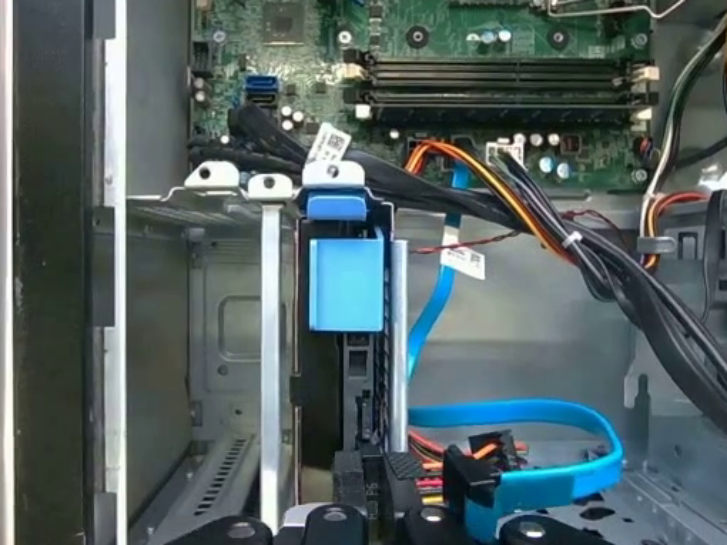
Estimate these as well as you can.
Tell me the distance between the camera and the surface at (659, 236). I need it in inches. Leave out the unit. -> 11.2
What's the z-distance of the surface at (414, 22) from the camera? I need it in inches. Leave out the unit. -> 11.8
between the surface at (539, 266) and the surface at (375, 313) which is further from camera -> surface at (539, 266)
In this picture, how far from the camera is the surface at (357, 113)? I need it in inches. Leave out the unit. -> 11.0
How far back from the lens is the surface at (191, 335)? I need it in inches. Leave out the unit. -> 12.3
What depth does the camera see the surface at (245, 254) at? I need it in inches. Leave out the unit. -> 12.4
